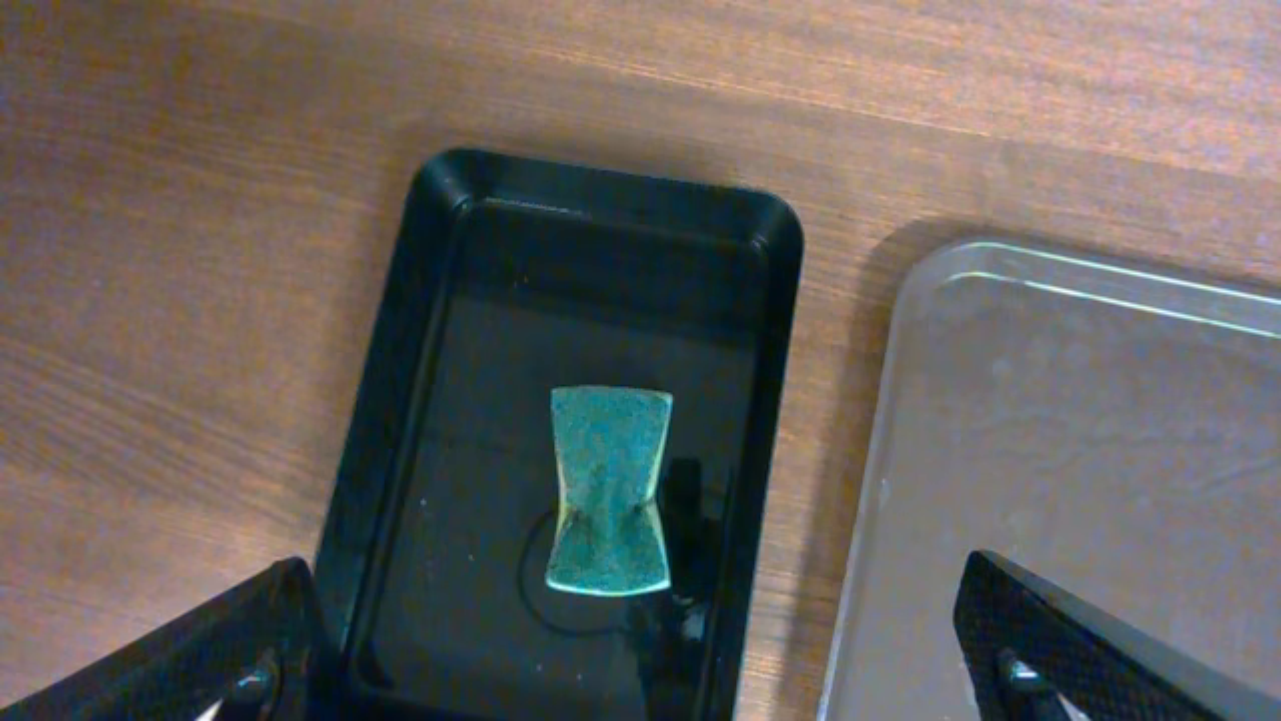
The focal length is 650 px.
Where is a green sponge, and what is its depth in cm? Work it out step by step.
Position in the image: (607, 561)
Edges: (608, 595), (610, 387)
Size in the image = sqrt((610 - 608)^2 + (595 - 387)^2) = 208 px
Real size ≈ 9.1 cm
Depth = focal length * real size / size in the image = 650 * 9.1 / 208 = 28.4 cm
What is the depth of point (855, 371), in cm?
32.5
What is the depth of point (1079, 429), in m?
0.31
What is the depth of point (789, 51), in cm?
36.0
